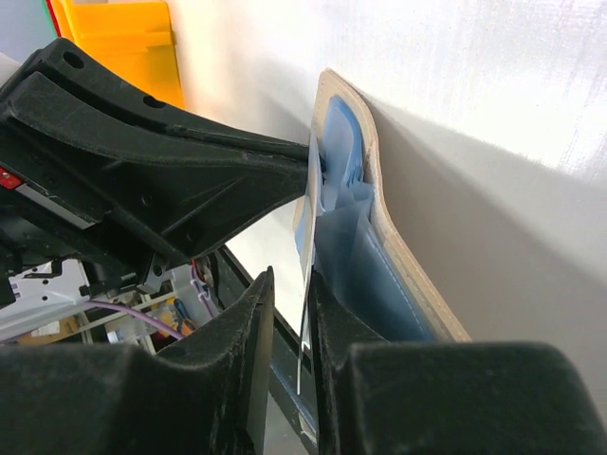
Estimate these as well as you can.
1. In this picture, how far from the camera is the surface at (346, 65)? Reply in plain English.
The estimated depth of the surface at (346, 65) from the camera is 152 mm.
2. What's the additional depth of the surface at (191, 30) compared with the surface at (567, 29)? Reply in plain English.
Relative to the surface at (567, 29), the surface at (191, 30) is further back by 205 mm.
3. What is the distance between the camera and the surface at (127, 282)? Reply in plain English.
The camera sees the surface at (127, 282) at a depth of 178 mm.
4. The surface at (555, 135) is how far from the camera? Reply in plain English.
The estimated depth of the surface at (555, 135) from the camera is 94 mm.
5. Estimate the camera's range to the surface at (572, 230). Reply in plain English.
From where the picture was taken, the surface at (572, 230) is about 97 mm away.
